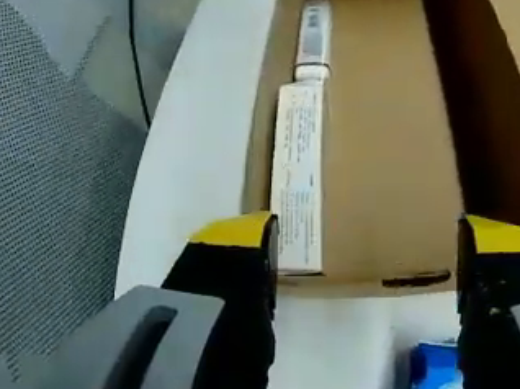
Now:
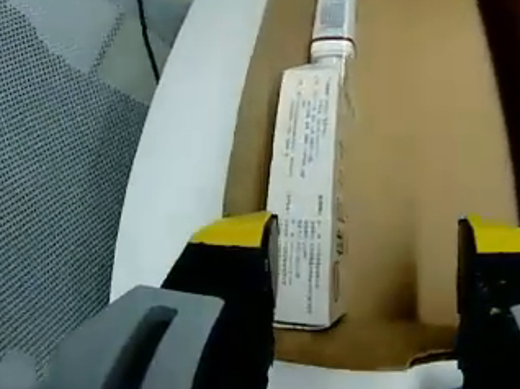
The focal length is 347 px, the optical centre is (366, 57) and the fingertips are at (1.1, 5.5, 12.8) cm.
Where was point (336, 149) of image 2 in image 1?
[321, 143]
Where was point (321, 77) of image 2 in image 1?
[309, 91]
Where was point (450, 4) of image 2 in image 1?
[408, 36]
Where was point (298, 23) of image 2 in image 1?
[287, 50]
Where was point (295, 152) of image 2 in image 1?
[292, 143]
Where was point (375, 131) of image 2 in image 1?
[347, 137]
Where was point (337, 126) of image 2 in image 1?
[322, 127]
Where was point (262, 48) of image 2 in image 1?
[266, 68]
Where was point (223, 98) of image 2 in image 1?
[226, 109]
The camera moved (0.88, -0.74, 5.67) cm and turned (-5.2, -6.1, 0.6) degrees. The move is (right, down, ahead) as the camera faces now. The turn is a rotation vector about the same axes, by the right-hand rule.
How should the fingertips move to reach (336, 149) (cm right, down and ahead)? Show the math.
In image 1: (321, 143)
Lens distortion: small
With the camera's turn undone = (321, 143) rotated by (5.2, 6.1, -0.6) degrees = (359, 110)
Parallax in y = 110 - 149 = -39 px
Pixels from centre = 110 - 57 = 53 px
Depth = (focal length * move down - pixels from centre * move ahead) / parallax = (347 * (-0.74) - 53 * 5.67) / (-39) = (-256.78 - 300.51) / (-39) = -557.29 / (-39) = 14.3 cm
Right of the camera = (x - centre x) * depth / focal length = (336 - 366) * 14.3 / 347 = -1.2 cm
Down from the camera = (y - centre y) * depth / focal length = (149 - 57) * 14.3 / 347 = 3.8 cm
From the fingertips = (right, down, depth) - fingertips = (-1.2, 3.8, 14.3) - (1.1, 5.5, 12.8) = (-2.3, -1.7, 1.5) cm
Between the fingers? no
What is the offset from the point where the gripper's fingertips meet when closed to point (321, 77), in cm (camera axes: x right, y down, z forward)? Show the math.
In image 1: (309, 91)
Lens distortion: small
With the camera's turn undone = (309, 91) rotated by (5.2, 6.1, -0.6) degrees = (347, 60)
Parallax in x = 347 - 321 = 26 px
Pixels from centre = 347 - 366 = -19 px
Depth = (focal length * move right - pixels from centre * move ahead) / parallax = (347 * 0.88 - (-19) * 5.67) / 26 = (305.36 - (-107.73)) / 26 = 413.09 / 26 = 15.9 cm
Right of the camera = (x - centre x) * depth / focal length = (321 - 366) * 15.9 / 347 = -2.1 cm
Down from the camera = (y - centre y) * depth / focal length = (77 - 57) * 15.9 / 347 = 0.9 cm
From the fingertips = (right, down, depth) - fingertips = (-2.1, 0.9, 15.9) - (1.1, 5.5, 12.8) = (-3.2, -4.6, 3.1) cm
Between the fingers? no
